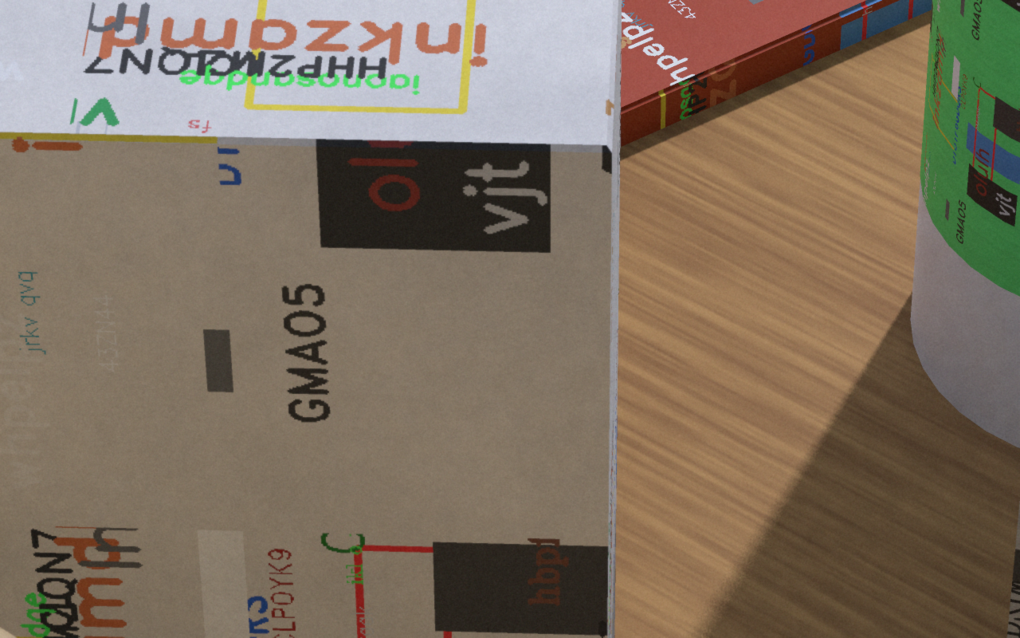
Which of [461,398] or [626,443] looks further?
[626,443]

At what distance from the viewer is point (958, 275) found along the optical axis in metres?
0.913

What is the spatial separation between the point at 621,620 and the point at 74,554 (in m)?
0.201

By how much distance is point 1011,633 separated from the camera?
73.7 cm

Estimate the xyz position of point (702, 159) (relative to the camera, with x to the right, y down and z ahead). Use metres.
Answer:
(0.043, -0.035, 0.995)

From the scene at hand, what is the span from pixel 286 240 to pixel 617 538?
25.3 cm

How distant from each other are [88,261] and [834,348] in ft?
1.013

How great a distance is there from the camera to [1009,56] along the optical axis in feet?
2.838

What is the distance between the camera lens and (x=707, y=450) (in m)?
0.925

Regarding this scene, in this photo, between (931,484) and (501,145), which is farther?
(931,484)

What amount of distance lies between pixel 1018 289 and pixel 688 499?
0.080 meters

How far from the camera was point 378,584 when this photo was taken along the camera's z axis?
2.336 ft

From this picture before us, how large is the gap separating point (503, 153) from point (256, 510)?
0.273ft

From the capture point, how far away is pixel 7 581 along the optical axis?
715 millimetres

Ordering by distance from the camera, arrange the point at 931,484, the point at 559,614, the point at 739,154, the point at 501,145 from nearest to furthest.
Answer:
1. the point at 501,145
2. the point at 559,614
3. the point at 931,484
4. the point at 739,154

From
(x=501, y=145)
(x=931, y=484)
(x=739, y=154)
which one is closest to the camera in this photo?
(x=501, y=145)

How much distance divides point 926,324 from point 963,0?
0.294ft

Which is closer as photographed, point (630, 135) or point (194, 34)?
point (194, 34)

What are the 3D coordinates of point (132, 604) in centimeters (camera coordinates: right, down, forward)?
(-6.0, 4.6, 71.7)

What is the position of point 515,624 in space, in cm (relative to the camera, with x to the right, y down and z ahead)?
(0.1, 4.9, 71.7)

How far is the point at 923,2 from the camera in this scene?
3.385 feet

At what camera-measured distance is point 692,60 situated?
3.297 feet

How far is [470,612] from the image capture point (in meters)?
0.715
